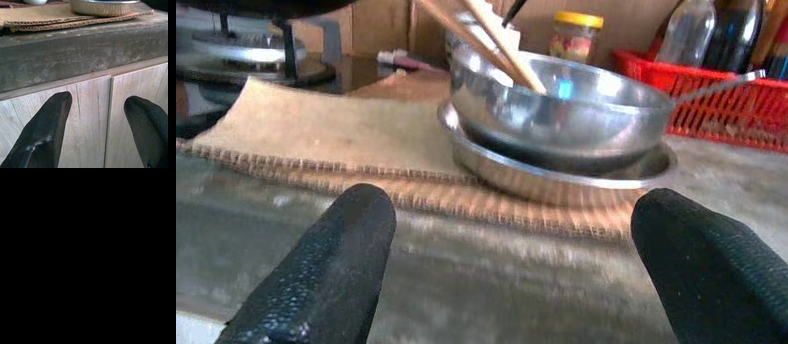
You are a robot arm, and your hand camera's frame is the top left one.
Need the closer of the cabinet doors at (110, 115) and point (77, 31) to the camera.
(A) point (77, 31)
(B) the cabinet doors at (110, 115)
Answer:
(A)
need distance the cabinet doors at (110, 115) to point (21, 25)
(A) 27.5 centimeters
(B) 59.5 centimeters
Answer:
(A)
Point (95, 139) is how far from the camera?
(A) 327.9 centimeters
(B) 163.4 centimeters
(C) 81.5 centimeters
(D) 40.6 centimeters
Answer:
(D)
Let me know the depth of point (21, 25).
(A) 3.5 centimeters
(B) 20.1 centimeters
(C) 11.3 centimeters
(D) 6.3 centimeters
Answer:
(B)
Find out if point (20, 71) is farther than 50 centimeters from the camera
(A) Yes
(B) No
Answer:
(B)
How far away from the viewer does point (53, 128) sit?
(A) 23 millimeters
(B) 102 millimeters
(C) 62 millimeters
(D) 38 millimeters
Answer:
(C)
